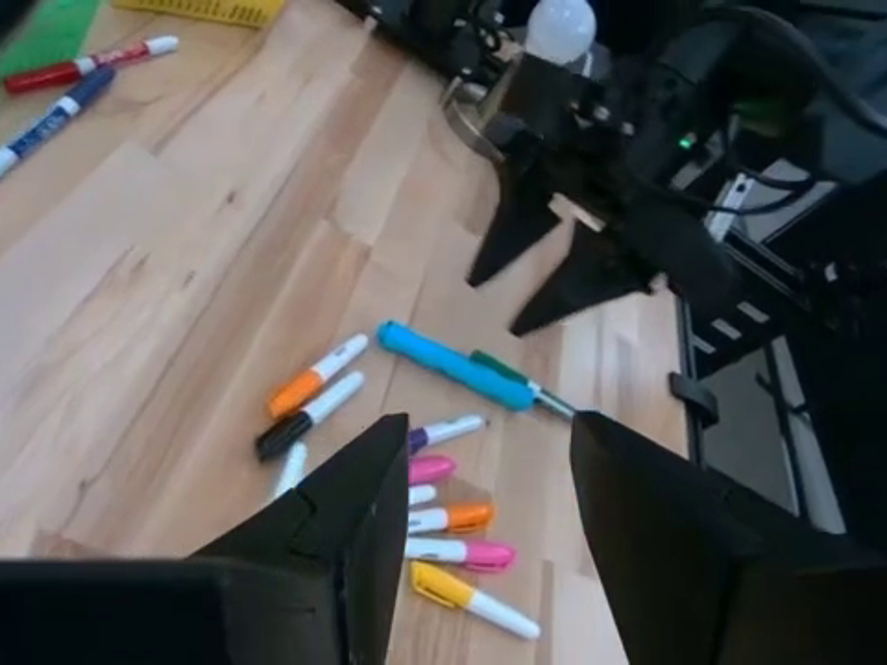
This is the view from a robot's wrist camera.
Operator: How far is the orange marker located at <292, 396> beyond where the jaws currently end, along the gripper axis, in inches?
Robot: about 8.3 inches
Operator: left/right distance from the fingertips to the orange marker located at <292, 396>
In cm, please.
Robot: left: 9.5 centimetres
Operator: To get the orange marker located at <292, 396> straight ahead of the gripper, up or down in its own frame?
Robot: down
